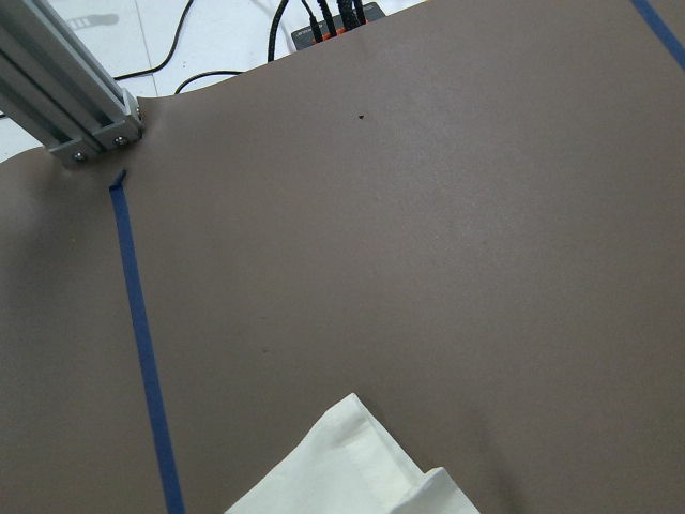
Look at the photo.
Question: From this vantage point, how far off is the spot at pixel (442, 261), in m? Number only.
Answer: 0.308

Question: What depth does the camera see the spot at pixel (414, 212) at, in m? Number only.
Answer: 0.323

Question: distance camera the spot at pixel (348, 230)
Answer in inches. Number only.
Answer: 12.8

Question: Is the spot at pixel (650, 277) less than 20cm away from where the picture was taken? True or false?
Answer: False

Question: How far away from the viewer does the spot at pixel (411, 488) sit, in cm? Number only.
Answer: 26.5

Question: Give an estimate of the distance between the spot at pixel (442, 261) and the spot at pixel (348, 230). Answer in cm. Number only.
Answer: 6.4

